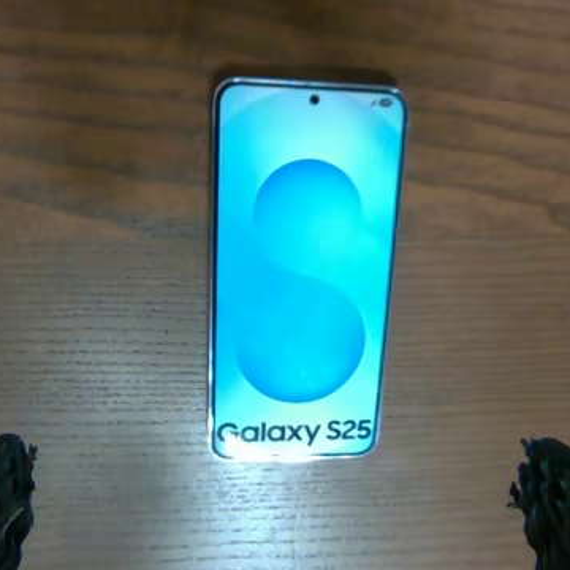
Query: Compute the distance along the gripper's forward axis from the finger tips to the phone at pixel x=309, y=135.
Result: Something like 0.115 m.
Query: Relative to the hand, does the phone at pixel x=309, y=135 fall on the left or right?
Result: Going by the photo, right.
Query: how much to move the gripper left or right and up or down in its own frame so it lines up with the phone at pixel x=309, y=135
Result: It's 0.013 m right and 0.040 m up in the gripper's frame.
